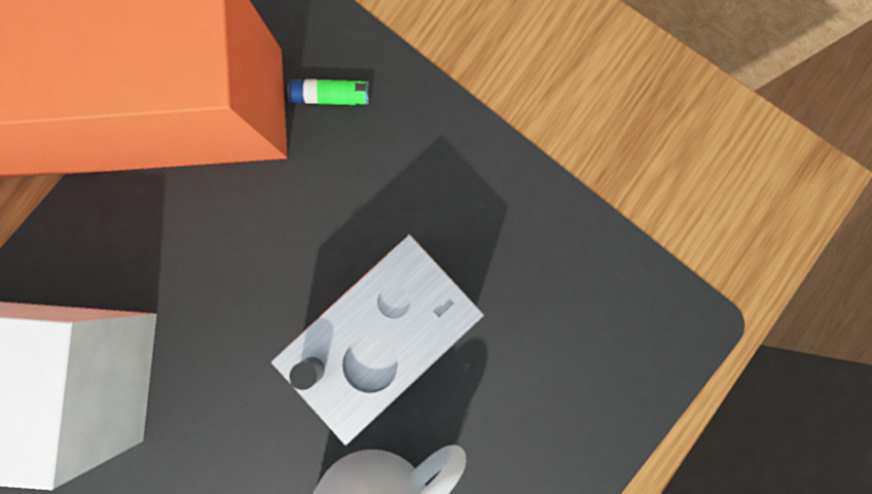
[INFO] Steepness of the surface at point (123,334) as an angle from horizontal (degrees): 90
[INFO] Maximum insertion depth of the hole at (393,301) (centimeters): 0.5
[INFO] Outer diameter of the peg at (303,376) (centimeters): 1.4
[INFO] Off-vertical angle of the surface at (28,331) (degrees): 90
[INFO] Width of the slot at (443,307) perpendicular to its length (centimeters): 0.5
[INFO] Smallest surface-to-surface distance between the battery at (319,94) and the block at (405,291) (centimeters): 9.3
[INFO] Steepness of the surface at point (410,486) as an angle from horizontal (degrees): 89
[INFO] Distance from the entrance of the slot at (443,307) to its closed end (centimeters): 0.6
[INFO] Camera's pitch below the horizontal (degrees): 86
